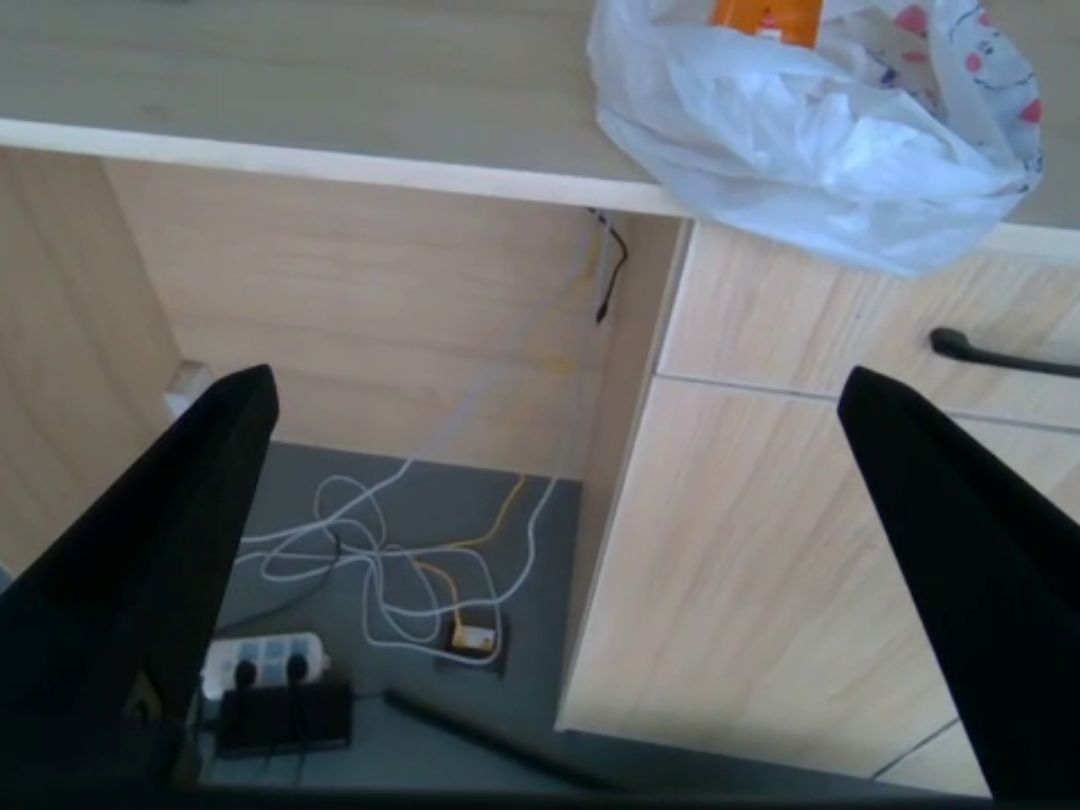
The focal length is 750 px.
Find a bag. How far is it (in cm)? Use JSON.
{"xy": [815, 113], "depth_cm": 32.0}
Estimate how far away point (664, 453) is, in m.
0.572
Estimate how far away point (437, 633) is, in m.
1.182
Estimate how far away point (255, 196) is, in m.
0.994
